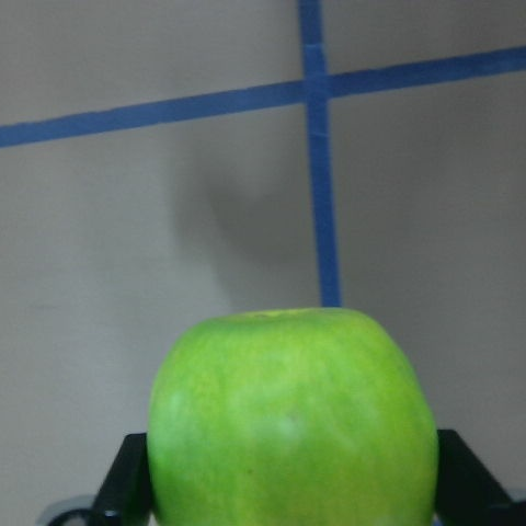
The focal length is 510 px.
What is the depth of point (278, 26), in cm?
22.0
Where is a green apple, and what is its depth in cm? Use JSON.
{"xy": [290, 419], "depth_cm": 11.3}
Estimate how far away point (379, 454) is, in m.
0.11
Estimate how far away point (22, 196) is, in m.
0.24
